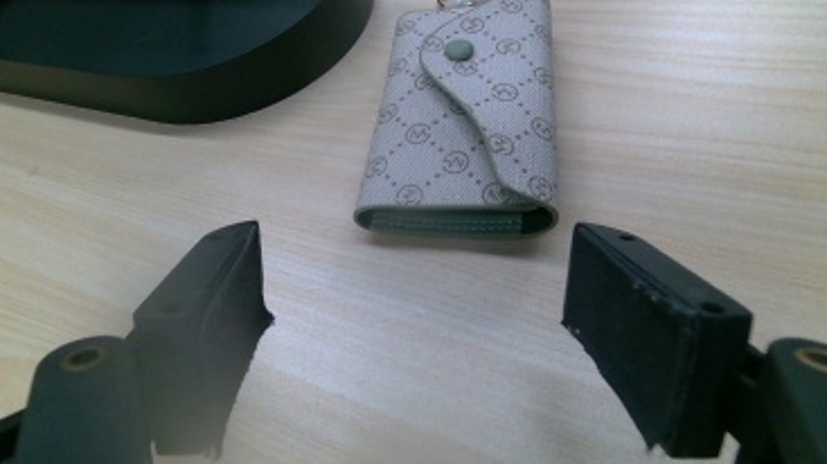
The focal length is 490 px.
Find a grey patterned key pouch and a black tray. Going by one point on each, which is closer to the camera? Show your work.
Grey patterned key pouch: pixel (460, 181), depth ≈ 15.4 cm
Black tray: pixel (176, 37), depth ≈ 27.0 cm
Comparison: 15.4 < 27.0
Closer: grey patterned key pouch
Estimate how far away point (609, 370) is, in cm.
8.8
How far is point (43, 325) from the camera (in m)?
0.18
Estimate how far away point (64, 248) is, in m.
0.20
